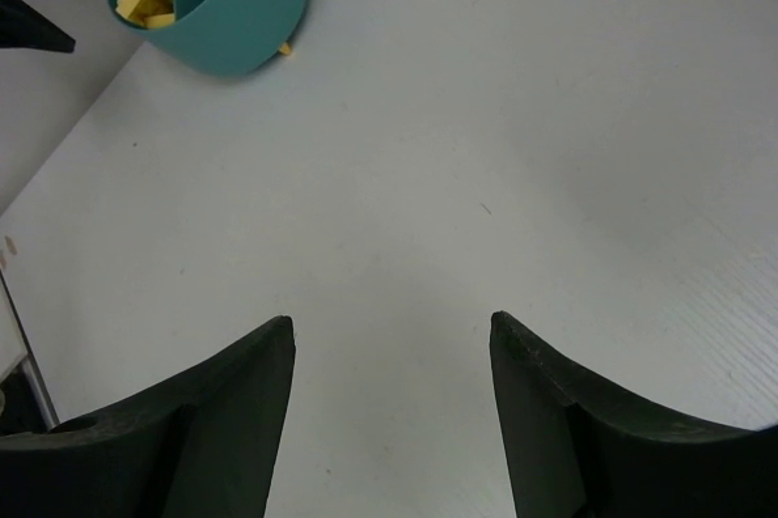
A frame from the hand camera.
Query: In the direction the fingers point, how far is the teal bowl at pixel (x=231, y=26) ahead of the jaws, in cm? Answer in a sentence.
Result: Projected onto the approach axis, the distance from the fingertips to the teal bowl at pixel (x=231, y=26) comes to 30.5 centimeters.
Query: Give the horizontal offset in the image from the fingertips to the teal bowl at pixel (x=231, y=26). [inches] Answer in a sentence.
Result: Measured sideways from the fingers, the position of the teal bowl at pixel (x=231, y=26) is 5.1 inches to the left.
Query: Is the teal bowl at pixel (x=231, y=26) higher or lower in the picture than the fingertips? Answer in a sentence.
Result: In the picture, the teal bowl at pixel (x=231, y=26) appears higher than the fingertips.
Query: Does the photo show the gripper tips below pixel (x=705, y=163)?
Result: Yes.
